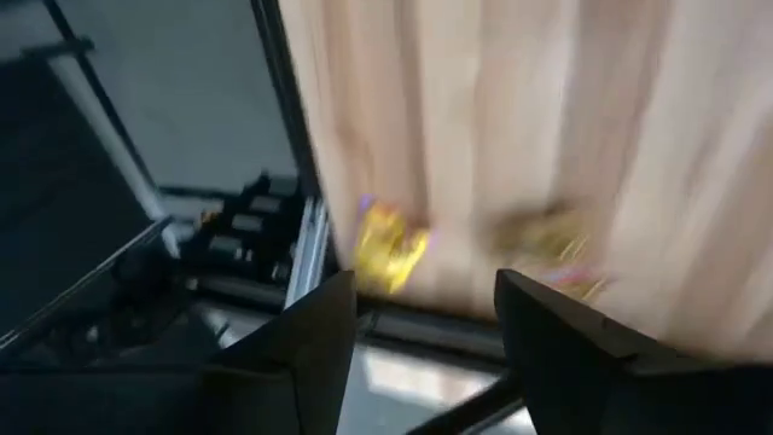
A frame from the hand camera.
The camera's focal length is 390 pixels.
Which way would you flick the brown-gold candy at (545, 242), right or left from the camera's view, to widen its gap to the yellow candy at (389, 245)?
right

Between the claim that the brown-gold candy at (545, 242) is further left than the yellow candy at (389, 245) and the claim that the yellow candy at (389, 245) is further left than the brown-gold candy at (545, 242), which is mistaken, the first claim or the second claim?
the first claim

